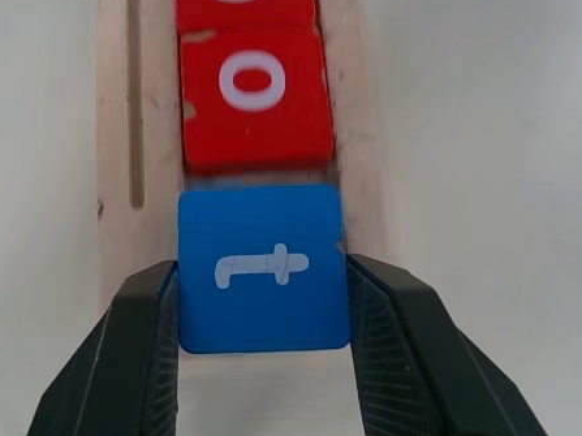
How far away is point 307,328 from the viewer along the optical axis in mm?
90

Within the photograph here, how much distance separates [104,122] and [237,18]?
37mm

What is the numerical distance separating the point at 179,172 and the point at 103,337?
4.9 centimetres

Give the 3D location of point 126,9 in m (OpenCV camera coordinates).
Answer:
(-0.039, -0.049, 0.118)

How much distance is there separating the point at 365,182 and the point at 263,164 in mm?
23

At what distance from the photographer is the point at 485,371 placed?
6.6cm

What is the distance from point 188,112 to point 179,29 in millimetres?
20

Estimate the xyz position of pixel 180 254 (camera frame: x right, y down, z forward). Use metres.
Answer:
(-0.020, 0.007, 0.093)

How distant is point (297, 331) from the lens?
90mm

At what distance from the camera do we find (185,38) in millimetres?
110

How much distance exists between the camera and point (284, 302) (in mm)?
90

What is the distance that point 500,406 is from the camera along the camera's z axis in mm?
63

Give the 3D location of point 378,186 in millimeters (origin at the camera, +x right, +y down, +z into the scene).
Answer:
(19, -7, 114)

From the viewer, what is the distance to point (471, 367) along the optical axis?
0.07 m

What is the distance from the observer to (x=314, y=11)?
11.5 cm

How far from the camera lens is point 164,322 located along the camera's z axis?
0.08 metres

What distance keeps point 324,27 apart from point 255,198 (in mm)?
49
